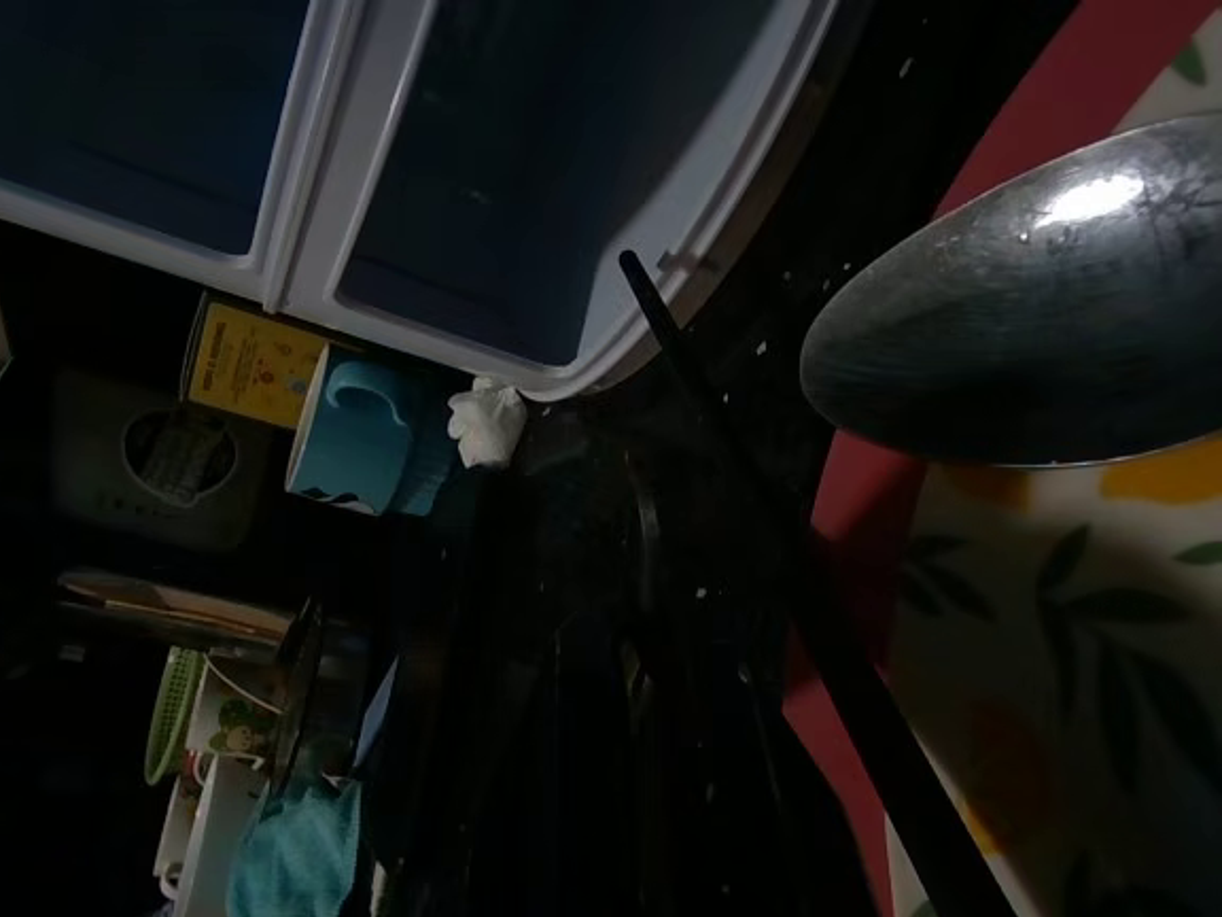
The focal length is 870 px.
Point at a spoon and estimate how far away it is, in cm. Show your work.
Pixel: (1040, 330)
Opposite edges: (1010, 181), (1010, 463)
Size in the image = 463 - 181 = 282 px
Actual size ≈ 4.1 cm
Depth = focal length × actual size / size in the image = 870 × 4.1 / 282 = 12.6 cm
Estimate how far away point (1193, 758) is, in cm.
10.2
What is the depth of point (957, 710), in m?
0.129
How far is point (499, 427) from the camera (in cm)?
37.9
